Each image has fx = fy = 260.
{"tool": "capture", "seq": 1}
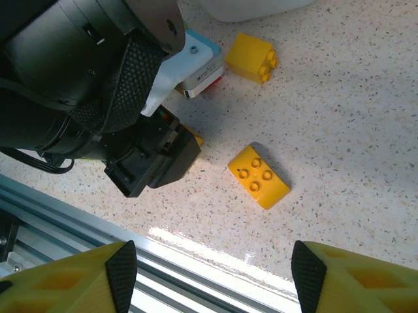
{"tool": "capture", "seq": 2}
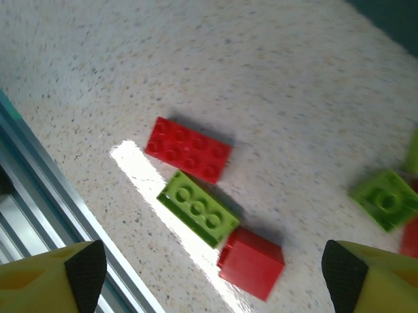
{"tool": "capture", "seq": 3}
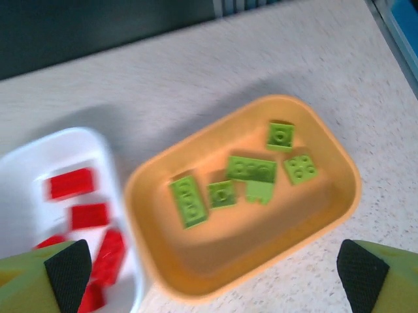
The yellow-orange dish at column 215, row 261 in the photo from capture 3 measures 6.4 inches across.
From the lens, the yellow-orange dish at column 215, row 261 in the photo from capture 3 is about 12.5 inches away.
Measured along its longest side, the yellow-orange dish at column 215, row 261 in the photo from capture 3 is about 9.6 inches.
